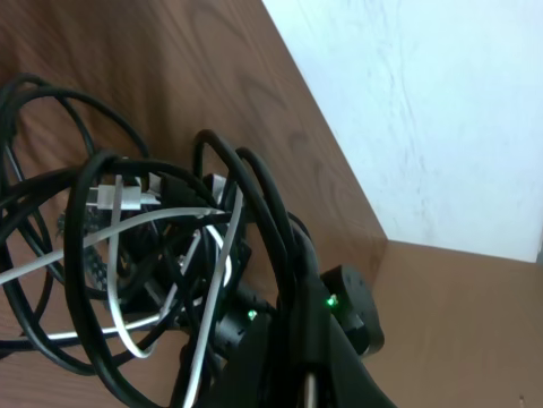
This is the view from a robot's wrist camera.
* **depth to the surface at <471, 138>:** 55 cm
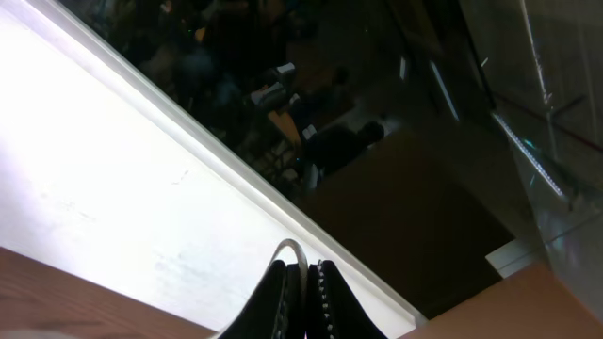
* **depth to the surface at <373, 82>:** 76 cm
